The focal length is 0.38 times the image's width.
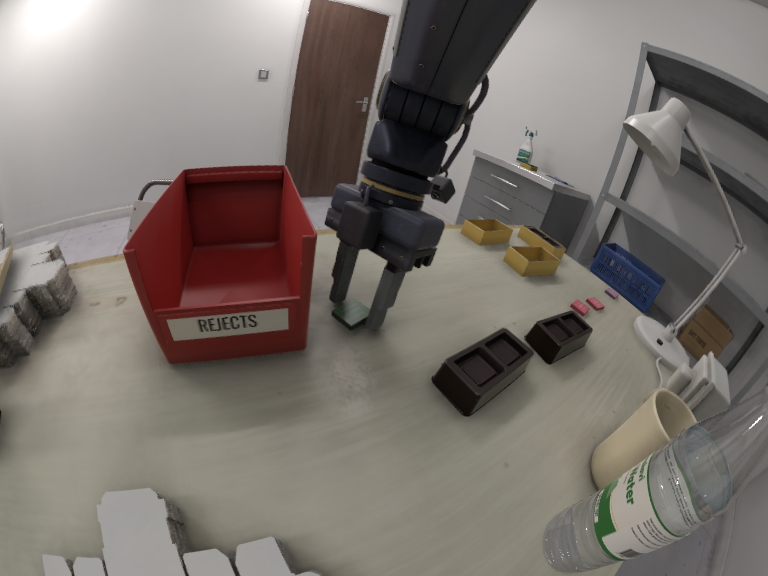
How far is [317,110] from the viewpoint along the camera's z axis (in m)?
2.291

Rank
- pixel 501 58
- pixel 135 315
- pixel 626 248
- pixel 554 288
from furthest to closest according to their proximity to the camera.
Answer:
1. pixel 501 58
2. pixel 626 248
3. pixel 554 288
4. pixel 135 315

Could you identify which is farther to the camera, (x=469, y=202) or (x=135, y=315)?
(x=469, y=202)

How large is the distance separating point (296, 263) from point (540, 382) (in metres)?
0.303

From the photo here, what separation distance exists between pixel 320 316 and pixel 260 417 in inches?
5.49

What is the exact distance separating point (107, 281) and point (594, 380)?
0.680m

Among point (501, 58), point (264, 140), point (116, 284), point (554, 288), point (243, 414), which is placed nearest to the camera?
point (243, 414)

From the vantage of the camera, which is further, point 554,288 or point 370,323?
point 554,288

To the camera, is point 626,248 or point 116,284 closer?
point 116,284

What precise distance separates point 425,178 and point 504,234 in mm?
440

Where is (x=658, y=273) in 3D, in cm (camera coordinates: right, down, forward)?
(160.8, -8.5, 117.3)

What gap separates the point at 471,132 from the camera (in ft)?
7.408

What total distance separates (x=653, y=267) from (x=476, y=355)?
1.761 meters

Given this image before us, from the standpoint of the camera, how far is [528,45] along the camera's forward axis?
4.959 feet

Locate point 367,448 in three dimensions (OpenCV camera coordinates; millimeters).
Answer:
(-13, 126, 205)

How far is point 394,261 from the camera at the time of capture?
0.256 meters

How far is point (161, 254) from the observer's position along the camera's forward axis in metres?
0.228

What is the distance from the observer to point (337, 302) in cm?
34.8

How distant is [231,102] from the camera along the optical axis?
187.2cm

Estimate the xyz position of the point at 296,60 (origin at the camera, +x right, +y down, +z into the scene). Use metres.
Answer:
(-0.750, -1.951, 1.893)

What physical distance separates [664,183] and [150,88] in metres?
3.639

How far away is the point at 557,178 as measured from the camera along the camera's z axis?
1554 millimetres

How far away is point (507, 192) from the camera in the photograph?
1.501 m
